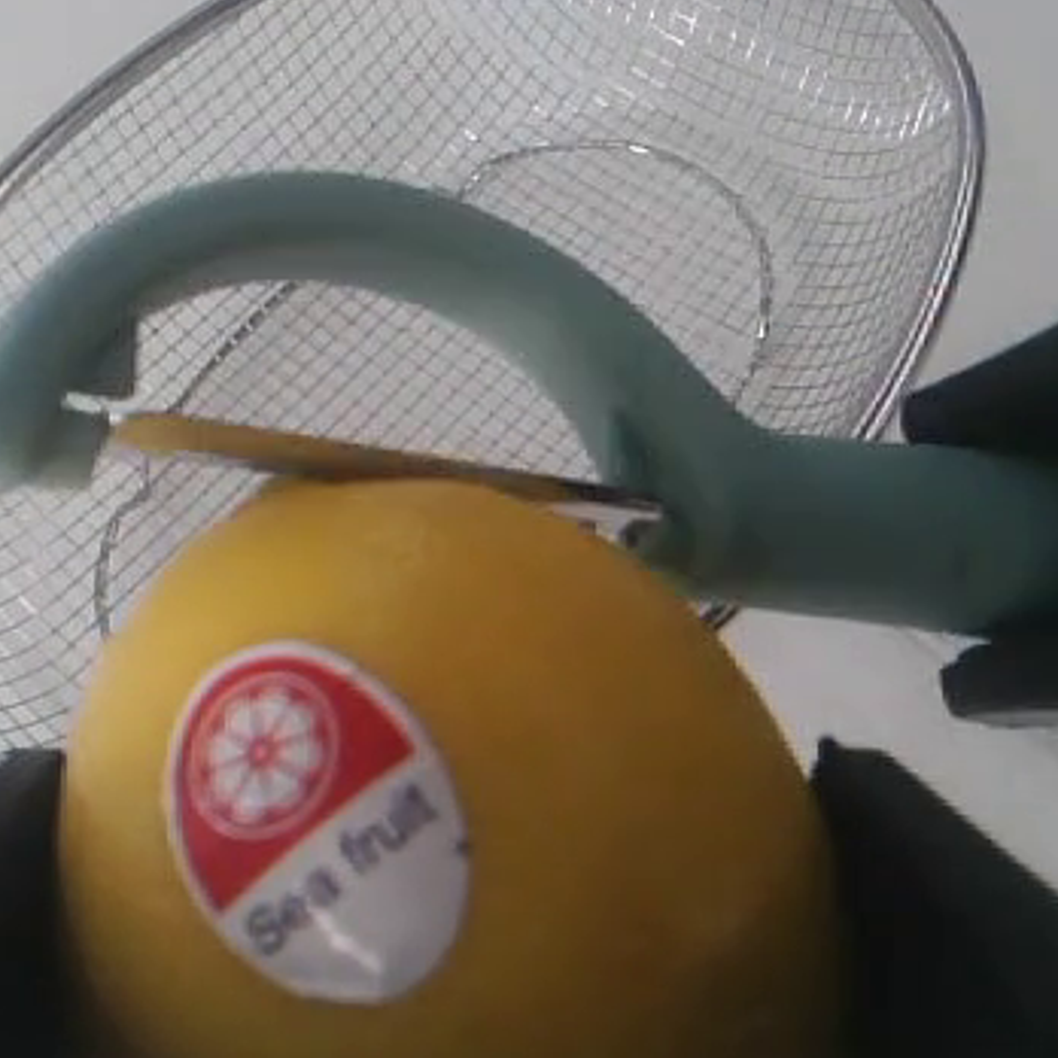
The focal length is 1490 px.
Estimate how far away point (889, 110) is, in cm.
39.0
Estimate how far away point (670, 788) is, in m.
0.096
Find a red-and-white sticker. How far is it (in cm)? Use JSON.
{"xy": [317, 816], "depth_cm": 9.2}
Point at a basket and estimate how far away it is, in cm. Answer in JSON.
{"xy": [922, 86], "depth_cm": 37.4}
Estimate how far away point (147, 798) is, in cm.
9.8
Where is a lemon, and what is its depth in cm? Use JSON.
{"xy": [433, 858], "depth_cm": 9.1}
